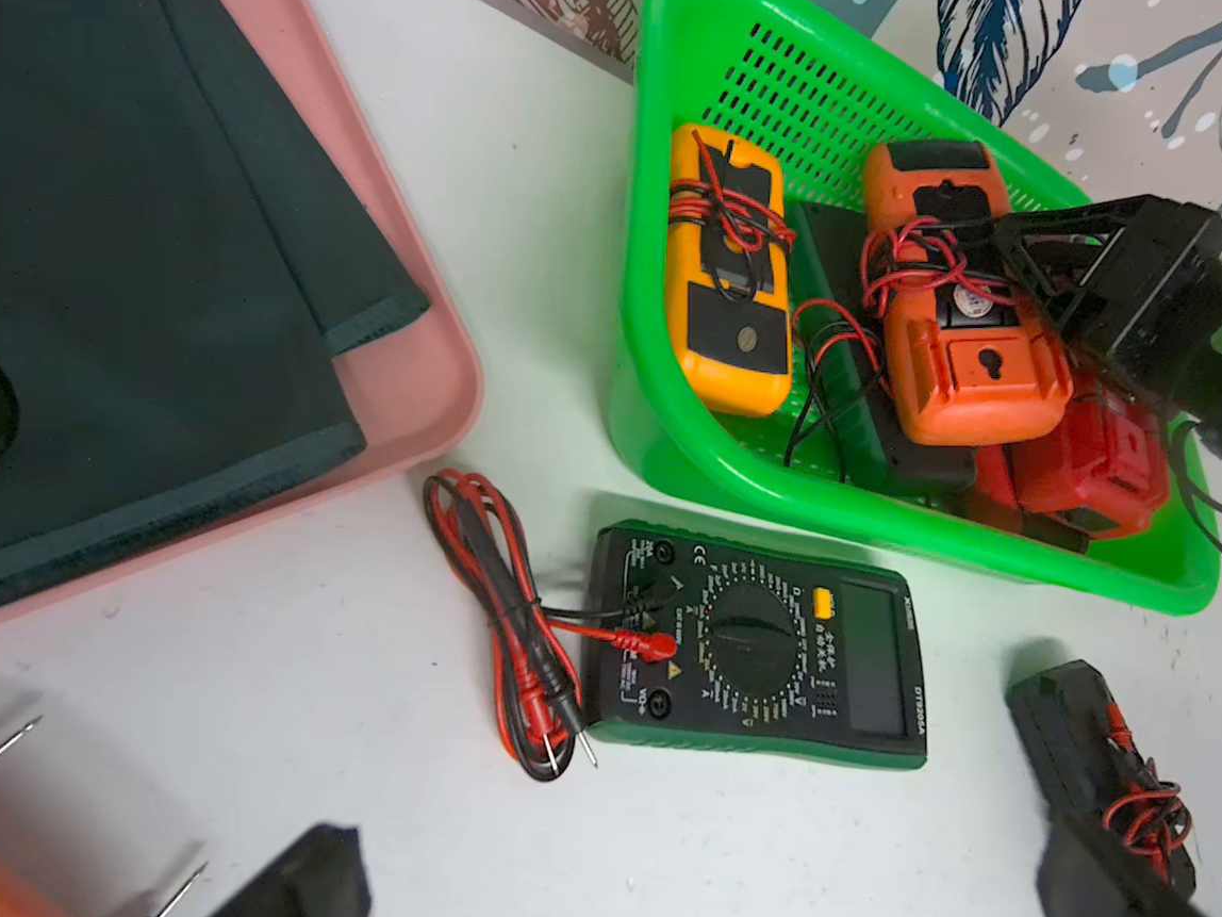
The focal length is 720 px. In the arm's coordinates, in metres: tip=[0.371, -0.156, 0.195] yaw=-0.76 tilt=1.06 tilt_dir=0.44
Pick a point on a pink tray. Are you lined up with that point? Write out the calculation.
Pink tray: at (410, 375)
Spot straight below the gripper: (401, 846)
Gap right in the image: about -0.026 m
Gap up in the image: about 0.155 m
Image right, in the arm's axes = (cos(yaw), sin(yaw)) = (cos(-0.76), sin(-0.76)) = (0.725, -0.689)
Image up, in the arm's axes = (-sin(yaw), cos(yaw)) = (0.689, 0.725)
Move = gap right * image right + gap up * image up = -0.026 * (0.725, -0.689) + 0.155 * (0.689, 0.725) = (0.088, 0.130) m
Target = tip + move = (0.371, -0.156) + (0.088, 0.130) = (0.459, -0.026) m
Distance to move = sqrt(0.088^2 + 0.130^2) = 0.157 m
Lined up (within 0.02 m)? 0.157 >= 0.02, so no
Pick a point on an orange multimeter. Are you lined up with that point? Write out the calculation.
Orange multimeter: at (970, 348)
Spot straight below the gripper: (401, 846)
Gap right in the image: about 0.203 m
Gap up in the image: about 0.196 m
Image right, in the arm's axes = (cos(yaw), sin(yaw)) = (cos(-0.76), sin(-0.76)) = (0.725, -0.689)
Image up, in the arm's axes = (-sin(yaw), cos(yaw)) = (0.689, 0.725)
Move = gap right * image right + gap up * image up = 0.203 * (0.725, -0.689) + 0.196 * (0.689, 0.725) = (0.282, 0.002) m
Target = tip + move = (0.371, -0.156) + (0.282, 0.002) = (0.653, -0.154) m
Distance to move = sqrt(0.282^2 + 0.002^2) = 0.282 m
Lined up (within 0.02 m)? 0.282 >= 0.02, so no
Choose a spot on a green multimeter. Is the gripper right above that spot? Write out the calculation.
Green multimeter: at (793, 673)
Spot straight below the gripper: (401, 846)
Gap right in the image: about 0.142 m
Gap up in the image: about 0.060 m
Image right, in the arm's axes = (cos(yaw), sin(yaw)) = (cos(-0.76), sin(-0.76)) = (0.725, -0.689)
Image up, in the arm's axes = (-sin(yaw), cos(yaw)) = (0.689, 0.725)
Move = gap right * image right + gap up * image up = 0.142 * (0.725, -0.689) + 0.060 * (0.689, 0.725) = (0.144, -0.054) m
Target = tip + move = (0.371, -0.156) + (0.144, -0.054) = (0.515, -0.210) m
Distance to move = sqrt(0.144^2 + (-0.054)^2) = 0.154 m
Lined up (within 0.02 m)? 0.154 >= 0.02, so no
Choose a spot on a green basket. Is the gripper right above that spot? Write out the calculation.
Green basket: at (750, 65)
Spot straight below the gripper: (401, 846)
Gap right in the image: about 0.097 m
Gap up in the image: about 0.338 m
Image right, in the arm's axes = (cos(yaw), sin(yaw)) = (cos(-0.76), sin(-0.76)) = (0.725, -0.689)
Image up, in the arm's axes = (-sin(yaw), cos(yaw)) = (0.689, 0.725)
Move = gap right * image right + gap up * image up = 0.097 * (0.725, -0.689) + 0.338 * (0.689, 0.725) = (0.303, 0.178) m
Target = tip + move = (0.371, -0.156) + (0.303, 0.178) = (0.674, 0.022) m
Distance to move = sqrt(0.303^2 + 0.178^2) = 0.351 m
Lined up (within 0.02 m)? 0.351 >= 0.02, so no
